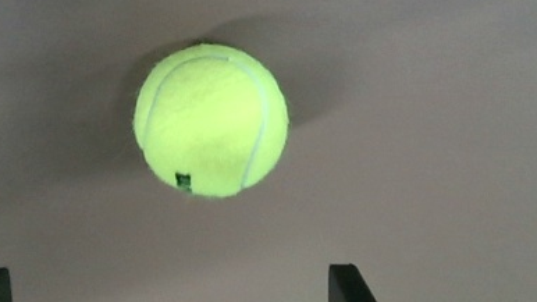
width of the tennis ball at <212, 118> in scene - 6.5 centimeters.
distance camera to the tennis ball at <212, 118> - 21.3 centimeters.
